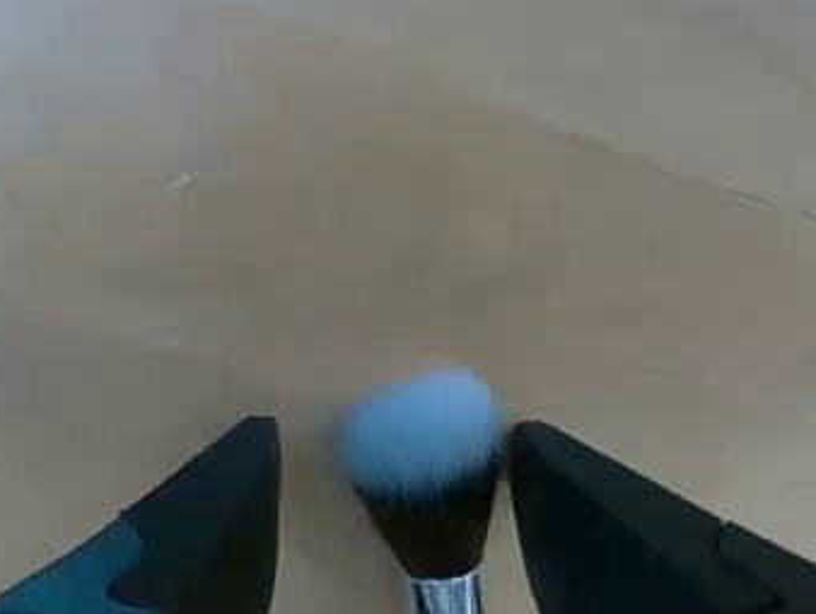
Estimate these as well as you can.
Query: What distance lies between the makeup brush seen at (421, 438) and the tips of the gripper in inches? Reply in plain English.
Result: Distance from the claw tips to the makeup brush seen at (421, 438) is estimated at 0.2 inches.
